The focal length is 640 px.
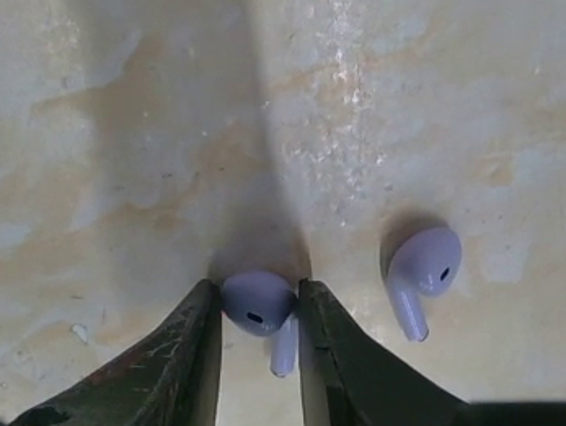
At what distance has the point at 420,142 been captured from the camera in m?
0.14

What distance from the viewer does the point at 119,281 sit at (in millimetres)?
146

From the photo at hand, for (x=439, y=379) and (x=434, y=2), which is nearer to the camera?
(x=434, y=2)

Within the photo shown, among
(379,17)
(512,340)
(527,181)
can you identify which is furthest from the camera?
(512,340)

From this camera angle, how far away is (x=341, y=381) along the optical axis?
8.7 cm

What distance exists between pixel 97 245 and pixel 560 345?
0.420 ft

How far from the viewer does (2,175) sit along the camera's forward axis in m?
0.13

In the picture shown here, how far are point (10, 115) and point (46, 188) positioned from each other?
0.055 ft

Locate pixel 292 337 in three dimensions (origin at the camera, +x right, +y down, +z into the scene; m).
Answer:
(0.002, 0.030, 0.158)

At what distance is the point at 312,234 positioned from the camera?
0.15 m

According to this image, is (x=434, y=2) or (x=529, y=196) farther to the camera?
(x=529, y=196)

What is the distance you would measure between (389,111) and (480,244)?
44 millimetres

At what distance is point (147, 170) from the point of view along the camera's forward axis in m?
0.13

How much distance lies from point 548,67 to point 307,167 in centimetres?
5.5

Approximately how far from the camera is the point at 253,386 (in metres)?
0.17

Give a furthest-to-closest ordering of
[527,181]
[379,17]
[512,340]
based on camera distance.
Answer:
[512,340]
[527,181]
[379,17]

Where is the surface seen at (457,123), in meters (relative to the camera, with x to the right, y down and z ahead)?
(0.038, -0.019, 0.138)

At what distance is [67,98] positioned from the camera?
0.12m

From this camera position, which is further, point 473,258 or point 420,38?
point 473,258

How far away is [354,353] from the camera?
98 mm

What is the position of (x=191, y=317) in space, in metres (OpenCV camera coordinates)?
(-0.017, 0.019, 0.116)

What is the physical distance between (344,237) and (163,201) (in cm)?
4.2

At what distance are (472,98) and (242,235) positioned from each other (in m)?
0.06
